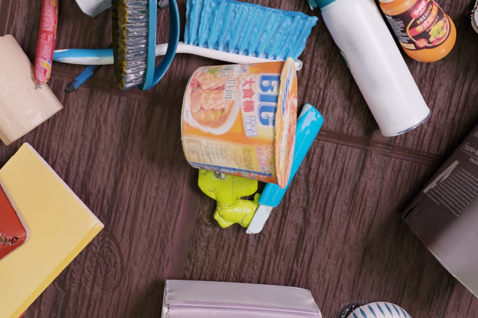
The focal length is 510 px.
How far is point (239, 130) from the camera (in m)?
0.541
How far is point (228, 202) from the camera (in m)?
0.652
